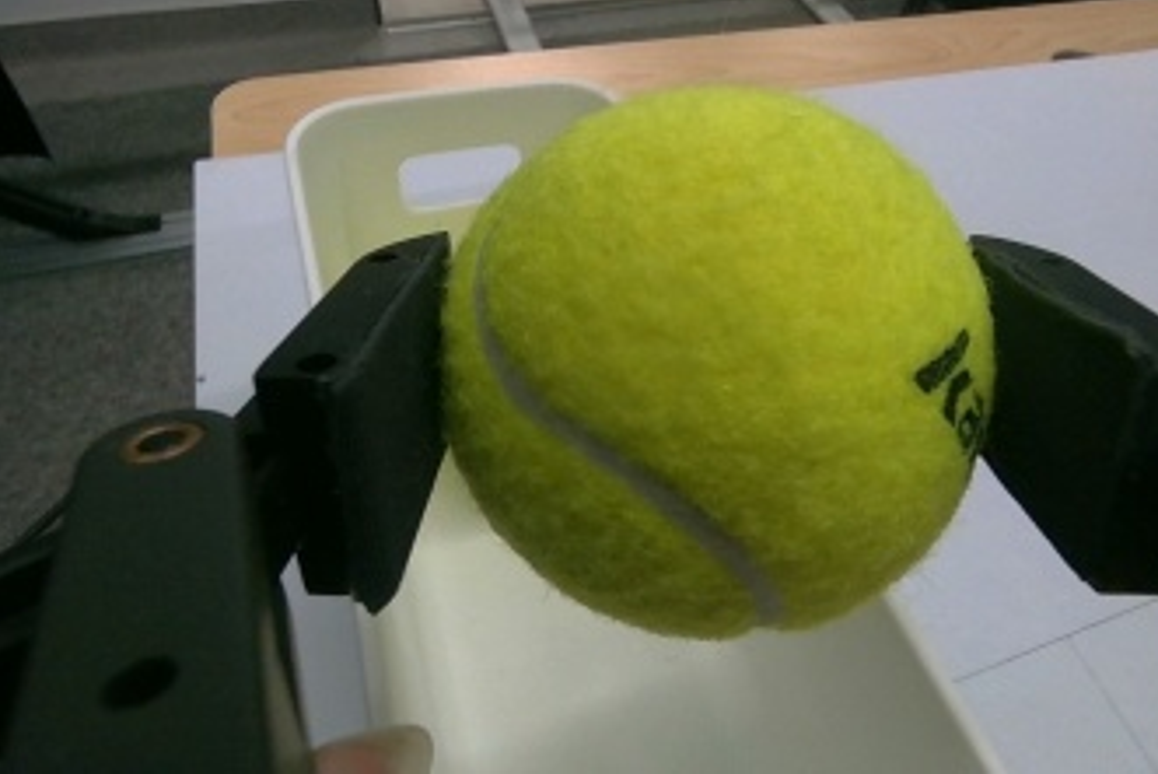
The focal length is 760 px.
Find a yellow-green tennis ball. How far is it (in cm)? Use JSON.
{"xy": [715, 327], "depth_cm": 6.0}
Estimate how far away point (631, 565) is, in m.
0.068
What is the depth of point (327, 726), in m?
0.200
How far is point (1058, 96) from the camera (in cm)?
45.5
